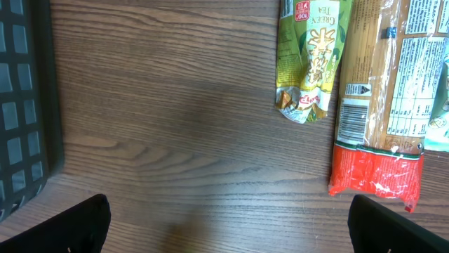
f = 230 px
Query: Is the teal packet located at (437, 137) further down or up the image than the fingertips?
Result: up
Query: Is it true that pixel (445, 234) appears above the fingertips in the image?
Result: no
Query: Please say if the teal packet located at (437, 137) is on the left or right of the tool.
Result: right
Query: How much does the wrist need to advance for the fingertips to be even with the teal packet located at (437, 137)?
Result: roughly 0.117 m
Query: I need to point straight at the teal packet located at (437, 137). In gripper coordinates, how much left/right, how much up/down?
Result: right: 0.201 m; down: 0.030 m
